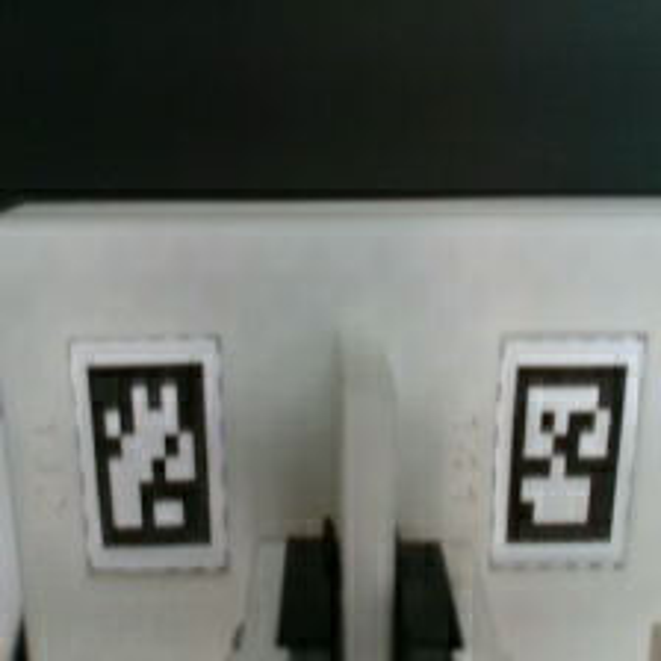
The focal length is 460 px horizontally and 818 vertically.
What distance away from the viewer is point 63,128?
13.0cm

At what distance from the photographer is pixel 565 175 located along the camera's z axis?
0.141m

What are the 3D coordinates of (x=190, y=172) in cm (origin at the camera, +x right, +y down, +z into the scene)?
(-4.1, -2.5, 13.4)

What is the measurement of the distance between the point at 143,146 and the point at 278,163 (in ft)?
0.125

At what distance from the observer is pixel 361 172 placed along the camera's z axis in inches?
5.37

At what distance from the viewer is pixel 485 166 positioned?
0.139m

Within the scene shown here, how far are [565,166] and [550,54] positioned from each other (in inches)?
0.76

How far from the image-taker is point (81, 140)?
131mm

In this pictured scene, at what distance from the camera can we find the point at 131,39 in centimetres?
12.8

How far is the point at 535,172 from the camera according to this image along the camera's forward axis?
14.0cm

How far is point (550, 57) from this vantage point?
0.443 feet

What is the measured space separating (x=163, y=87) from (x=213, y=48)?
0.050 ft

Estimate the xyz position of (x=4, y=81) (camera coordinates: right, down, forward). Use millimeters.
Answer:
(-90, -38, 127)

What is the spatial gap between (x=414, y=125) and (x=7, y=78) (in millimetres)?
113

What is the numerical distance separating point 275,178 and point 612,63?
0.100m

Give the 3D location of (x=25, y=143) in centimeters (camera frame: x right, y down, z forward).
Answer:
(-8.6, -2.9, 13.0)

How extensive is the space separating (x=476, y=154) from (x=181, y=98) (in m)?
0.085

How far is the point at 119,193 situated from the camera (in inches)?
5.26
